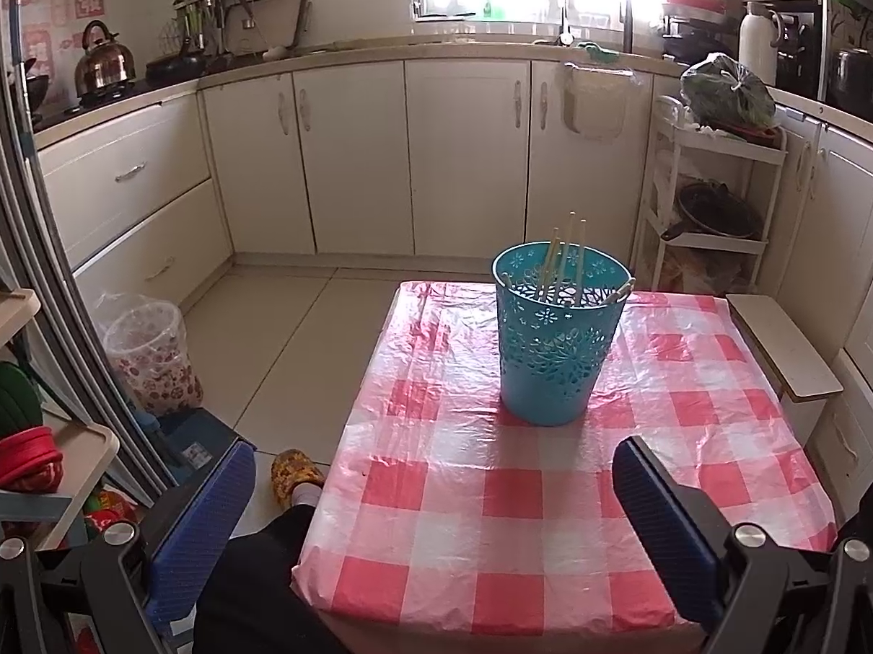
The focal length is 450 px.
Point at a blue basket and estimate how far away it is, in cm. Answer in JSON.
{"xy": [552, 346], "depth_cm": 38.3}
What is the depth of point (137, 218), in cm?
109.7
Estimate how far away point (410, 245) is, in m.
1.517
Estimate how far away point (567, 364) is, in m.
0.393
